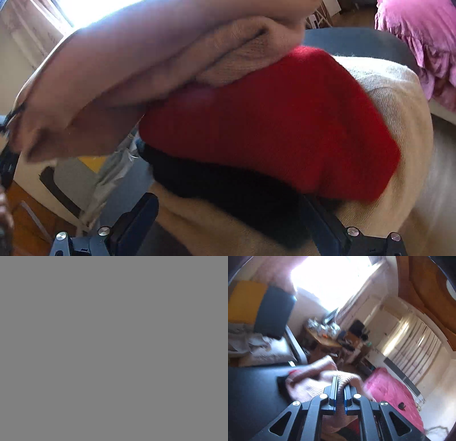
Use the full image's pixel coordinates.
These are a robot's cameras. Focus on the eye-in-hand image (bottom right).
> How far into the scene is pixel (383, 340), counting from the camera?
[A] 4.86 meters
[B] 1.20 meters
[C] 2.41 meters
C
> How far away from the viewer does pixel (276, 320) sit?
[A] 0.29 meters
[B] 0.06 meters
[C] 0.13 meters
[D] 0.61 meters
D
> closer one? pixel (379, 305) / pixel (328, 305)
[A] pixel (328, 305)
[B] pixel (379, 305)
A
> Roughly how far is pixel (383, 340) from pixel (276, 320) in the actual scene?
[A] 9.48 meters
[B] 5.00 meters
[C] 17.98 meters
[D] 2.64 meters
D
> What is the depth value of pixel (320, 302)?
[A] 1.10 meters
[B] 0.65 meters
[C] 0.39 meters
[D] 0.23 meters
A
